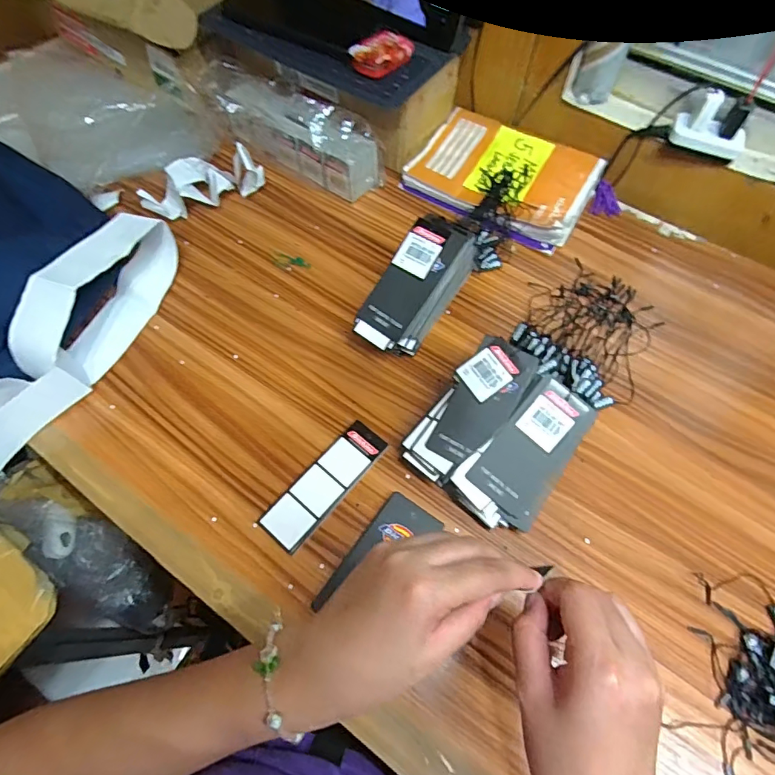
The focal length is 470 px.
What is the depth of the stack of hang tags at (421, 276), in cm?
44.5
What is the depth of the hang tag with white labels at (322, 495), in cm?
39.4
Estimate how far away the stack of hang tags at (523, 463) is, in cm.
38.4
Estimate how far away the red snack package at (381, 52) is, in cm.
49.4
